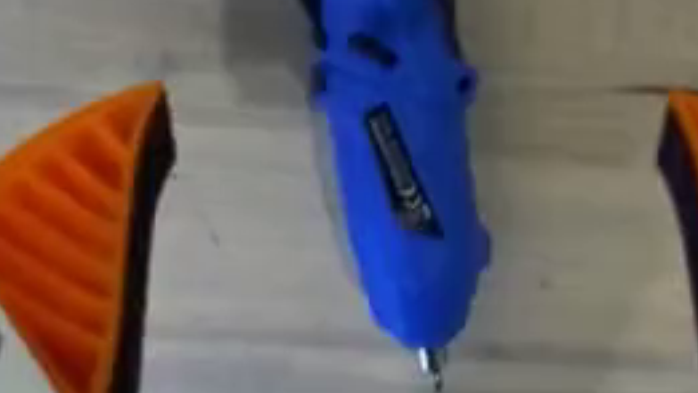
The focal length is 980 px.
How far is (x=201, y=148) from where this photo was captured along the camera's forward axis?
367 millimetres

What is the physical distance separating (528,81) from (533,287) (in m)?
0.084

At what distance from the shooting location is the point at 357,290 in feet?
1.275

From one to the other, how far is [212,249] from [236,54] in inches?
3.02

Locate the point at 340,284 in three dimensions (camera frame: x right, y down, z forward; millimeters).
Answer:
(-3, 34, 387)

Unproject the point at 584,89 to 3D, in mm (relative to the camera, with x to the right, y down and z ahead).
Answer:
(90, -41, 366)

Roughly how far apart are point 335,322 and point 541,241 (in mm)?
87

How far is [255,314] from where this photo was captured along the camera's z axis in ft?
1.279

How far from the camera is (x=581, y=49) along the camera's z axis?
14.19 inches

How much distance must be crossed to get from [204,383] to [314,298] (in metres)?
0.056

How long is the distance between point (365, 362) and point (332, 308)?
0.027 m

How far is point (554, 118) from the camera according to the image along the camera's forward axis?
36.9cm

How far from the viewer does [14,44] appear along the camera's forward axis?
1.151 ft

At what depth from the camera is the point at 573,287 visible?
1.288ft

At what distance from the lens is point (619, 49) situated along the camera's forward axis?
361 mm

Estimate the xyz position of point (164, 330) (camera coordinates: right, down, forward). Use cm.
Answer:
(-7.1, 5.1, 39.0)

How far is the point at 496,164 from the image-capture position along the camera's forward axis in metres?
0.374
